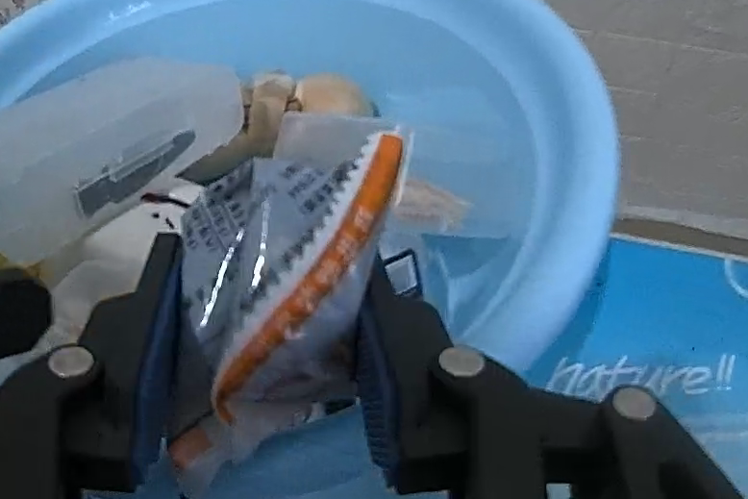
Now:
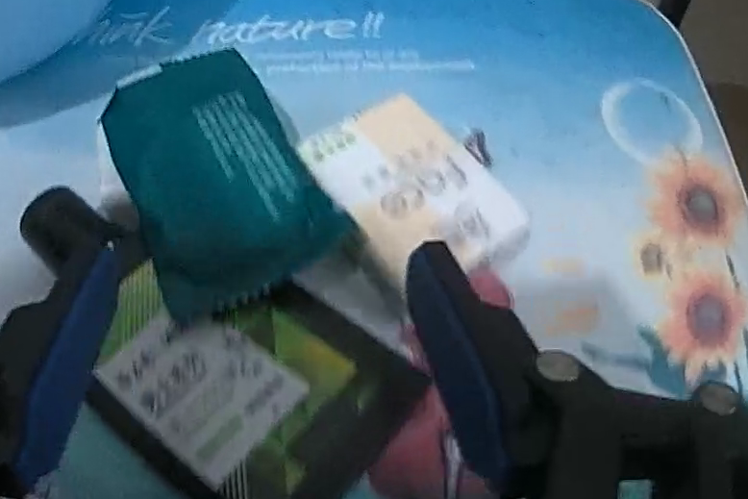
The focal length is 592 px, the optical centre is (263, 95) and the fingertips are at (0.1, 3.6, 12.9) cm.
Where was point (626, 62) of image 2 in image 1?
out of view
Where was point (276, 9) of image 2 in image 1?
[631, 342]
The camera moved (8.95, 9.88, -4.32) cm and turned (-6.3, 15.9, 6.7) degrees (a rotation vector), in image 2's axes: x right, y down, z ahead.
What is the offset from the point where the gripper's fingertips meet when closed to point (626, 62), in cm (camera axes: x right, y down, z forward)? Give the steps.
In image 1: out of view, so can't triangulate
Depth: about 22.9 cm
Right of the camera: about 16.3 cm
Down from the camera: about -1.5 cm
Offset = (right, down, depth) - fingertips = (16.3, -1.5, 22.9) - (0.1, 3.6, 12.9) = (16.2, -5.1, 10.0) cm
Between the fingers? no
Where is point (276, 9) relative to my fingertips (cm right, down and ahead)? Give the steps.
In image 1: (631, 342)
Lens distortion: too large to triangulate
Depth: about 26.5 cm
Right of the camera = (x - centre x) * depth / focal length = (276 - 263) * 26.5 / 592 = 0.6 cm
Down from the camera = (y - centre y) * depth / focal length = (9 - 95) * 26.5 / 592 = -3.8 cm
Offset = (right, down, depth) - fingertips = (0.6, -3.8, 26.5) - (0.1, 3.6, 12.9) = (0.5, -7.4, 13.6) cm
Between the fingers? no
